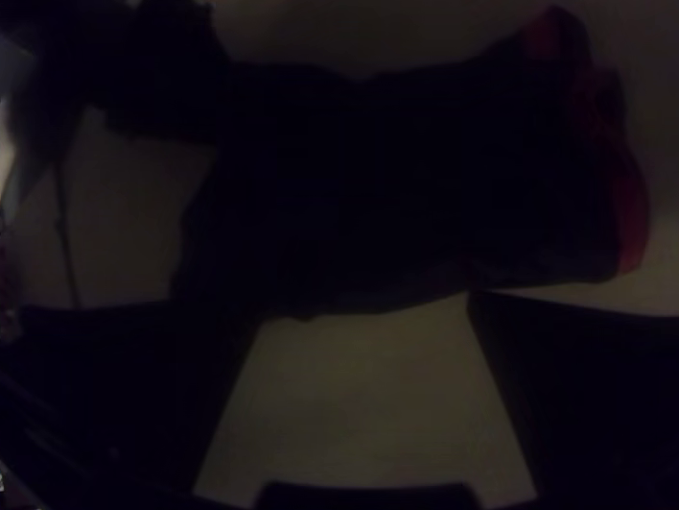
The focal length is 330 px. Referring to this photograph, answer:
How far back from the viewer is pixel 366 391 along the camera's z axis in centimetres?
20.3

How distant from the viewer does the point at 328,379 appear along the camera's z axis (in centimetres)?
20.8

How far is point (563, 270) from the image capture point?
168 millimetres

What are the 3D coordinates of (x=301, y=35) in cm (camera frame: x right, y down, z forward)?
(-3.3, -16.7, 21.2)

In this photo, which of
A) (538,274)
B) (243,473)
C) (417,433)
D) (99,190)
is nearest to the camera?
(538,274)

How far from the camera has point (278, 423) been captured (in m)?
0.216

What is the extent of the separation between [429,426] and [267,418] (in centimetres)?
11.4

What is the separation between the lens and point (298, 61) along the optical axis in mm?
212

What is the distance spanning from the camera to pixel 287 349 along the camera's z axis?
0.214 metres

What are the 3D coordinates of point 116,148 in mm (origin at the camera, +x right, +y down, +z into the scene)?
(-219, -93, 253)

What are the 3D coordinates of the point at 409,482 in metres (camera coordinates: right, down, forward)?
(0.045, 0.170, 0.197)

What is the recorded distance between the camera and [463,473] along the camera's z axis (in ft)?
0.619

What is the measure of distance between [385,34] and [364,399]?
10.05 inches

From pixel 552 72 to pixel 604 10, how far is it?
0.137 meters

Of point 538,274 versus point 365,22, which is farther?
point 365,22

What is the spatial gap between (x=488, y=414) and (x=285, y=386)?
13.8cm

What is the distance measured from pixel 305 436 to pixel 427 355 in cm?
10.6

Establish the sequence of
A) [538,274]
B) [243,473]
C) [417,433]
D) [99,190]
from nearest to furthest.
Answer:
[538,274], [417,433], [243,473], [99,190]

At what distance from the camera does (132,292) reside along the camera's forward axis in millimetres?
245

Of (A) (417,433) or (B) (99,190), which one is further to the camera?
(B) (99,190)

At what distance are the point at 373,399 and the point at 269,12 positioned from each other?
30.9 centimetres

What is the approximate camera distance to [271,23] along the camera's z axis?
218mm

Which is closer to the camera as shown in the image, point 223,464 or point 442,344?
point 442,344
